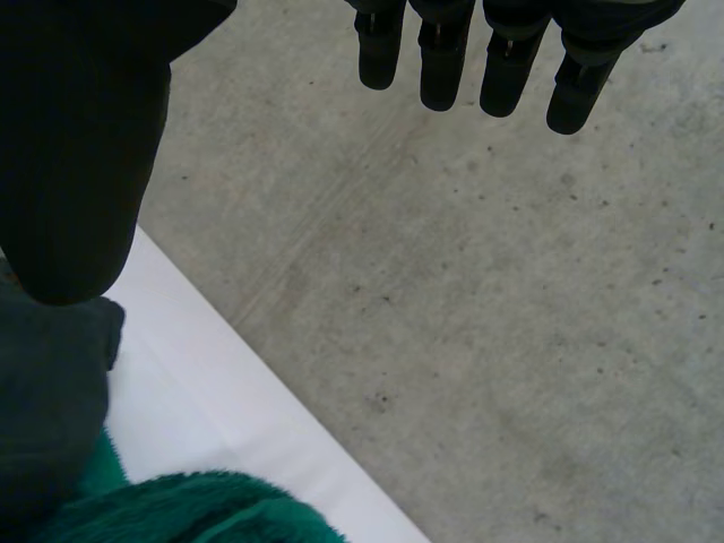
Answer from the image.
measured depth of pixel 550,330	478 mm
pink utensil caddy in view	no
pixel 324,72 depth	594 mm
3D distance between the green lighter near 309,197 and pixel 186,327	can't see any green lighter
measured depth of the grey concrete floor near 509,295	494 mm
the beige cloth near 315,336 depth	not in view
